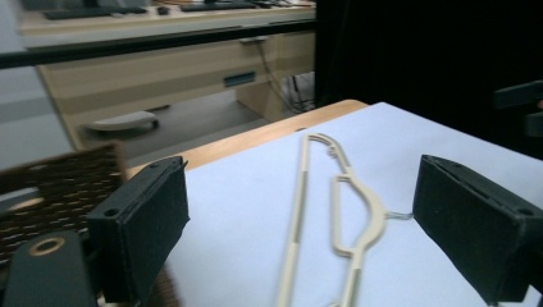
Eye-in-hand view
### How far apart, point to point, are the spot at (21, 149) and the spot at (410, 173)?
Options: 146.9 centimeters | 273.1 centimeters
146.9 centimeters

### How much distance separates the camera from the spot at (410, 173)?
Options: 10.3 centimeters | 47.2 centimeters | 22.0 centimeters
47.2 centimeters

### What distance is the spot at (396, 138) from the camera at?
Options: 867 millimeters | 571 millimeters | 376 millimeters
571 millimeters

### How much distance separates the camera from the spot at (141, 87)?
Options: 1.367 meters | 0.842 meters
1.367 meters

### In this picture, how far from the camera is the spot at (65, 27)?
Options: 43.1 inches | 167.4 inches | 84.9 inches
43.1 inches

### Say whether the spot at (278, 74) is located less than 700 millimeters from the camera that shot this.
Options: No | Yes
No

